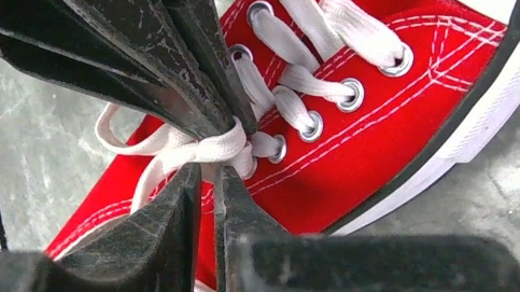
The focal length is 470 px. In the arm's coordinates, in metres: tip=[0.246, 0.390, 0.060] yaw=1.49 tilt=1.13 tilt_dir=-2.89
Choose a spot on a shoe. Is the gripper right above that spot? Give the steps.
Shoe: at (393, 25)
Spot straight below the gripper: (281, 179)
Error right in the picture ~ 0.059 m
Error up in the picture ~ 0.040 m
Picture right, in the arm's axes = (cos(yaw), sin(yaw)) = (cos(1.49), sin(1.49)) = (0.081, 0.997)
Picture up, in the arm's axes = (-sin(yaw), cos(yaw)) = (-0.997, 0.081)
Move = error right * picture right + error up * picture up = 0.059 * (0.081, 0.997) + 0.040 * (-0.997, 0.081) = (-0.035, 0.062) m
New position = tip + move = (0.246, 0.390) + (-0.035, 0.062) = (0.211, 0.452) m
Length of the move = sqrt((-0.035)**2 + 0.062**2) = 0.071 m
Lined up (within 0.02 m)? 0.071 >= 0.02, so no
